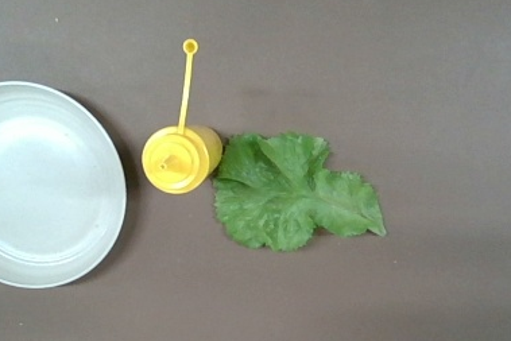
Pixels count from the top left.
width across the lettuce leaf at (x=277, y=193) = 10 centimeters.
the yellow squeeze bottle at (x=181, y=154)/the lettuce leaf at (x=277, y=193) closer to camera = The yellow squeeze bottle.
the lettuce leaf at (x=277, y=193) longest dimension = 15 centimeters.
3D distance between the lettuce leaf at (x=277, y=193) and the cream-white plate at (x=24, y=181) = 25 centimeters.
